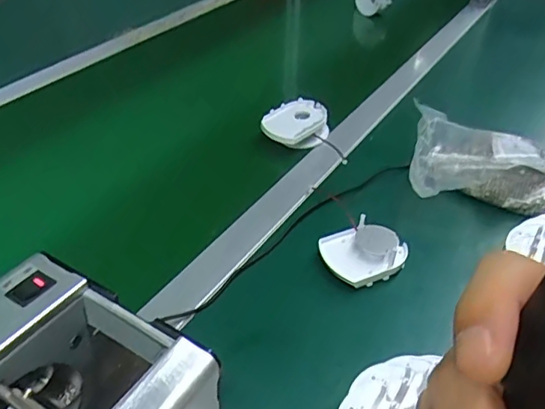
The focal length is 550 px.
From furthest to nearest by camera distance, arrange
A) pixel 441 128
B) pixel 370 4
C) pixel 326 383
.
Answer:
pixel 370 4
pixel 441 128
pixel 326 383

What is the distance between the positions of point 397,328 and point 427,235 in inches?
5.22

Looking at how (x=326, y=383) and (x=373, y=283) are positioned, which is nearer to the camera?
(x=326, y=383)

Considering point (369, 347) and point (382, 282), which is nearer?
point (369, 347)

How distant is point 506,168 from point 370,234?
0.188m

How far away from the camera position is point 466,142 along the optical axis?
0.668 meters

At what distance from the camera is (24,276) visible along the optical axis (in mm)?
283

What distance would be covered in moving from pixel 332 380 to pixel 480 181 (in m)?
0.310

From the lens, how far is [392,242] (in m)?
0.523

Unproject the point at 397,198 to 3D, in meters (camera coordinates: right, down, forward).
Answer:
(0.129, -0.006, 0.575)

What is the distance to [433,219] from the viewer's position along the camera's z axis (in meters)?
0.579

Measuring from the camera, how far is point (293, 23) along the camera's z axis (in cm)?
147.4

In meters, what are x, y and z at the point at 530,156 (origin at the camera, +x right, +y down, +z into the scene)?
(0.293, -0.054, 0.628)

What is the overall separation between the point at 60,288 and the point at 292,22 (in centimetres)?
131.1

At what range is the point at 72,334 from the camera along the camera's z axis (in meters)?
0.297

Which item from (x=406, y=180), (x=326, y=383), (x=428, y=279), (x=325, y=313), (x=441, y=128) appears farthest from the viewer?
(x=441, y=128)

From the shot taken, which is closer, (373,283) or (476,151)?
(373,283)

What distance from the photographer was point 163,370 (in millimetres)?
246

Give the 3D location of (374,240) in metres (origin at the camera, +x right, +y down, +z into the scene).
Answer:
(0.096, 0.034, 0.518)

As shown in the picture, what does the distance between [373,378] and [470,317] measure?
0.278 m

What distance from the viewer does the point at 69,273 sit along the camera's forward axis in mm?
286

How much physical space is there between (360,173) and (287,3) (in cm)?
75.9

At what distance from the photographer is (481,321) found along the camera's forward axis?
144 mm
